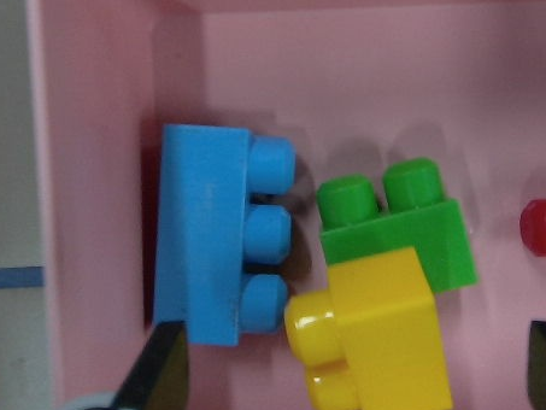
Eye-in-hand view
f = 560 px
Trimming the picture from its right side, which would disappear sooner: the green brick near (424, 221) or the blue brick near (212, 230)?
The green brick

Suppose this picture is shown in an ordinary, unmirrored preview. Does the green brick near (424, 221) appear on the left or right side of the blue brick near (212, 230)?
Right

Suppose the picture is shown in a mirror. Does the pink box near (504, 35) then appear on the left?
Yes

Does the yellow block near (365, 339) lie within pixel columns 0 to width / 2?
No

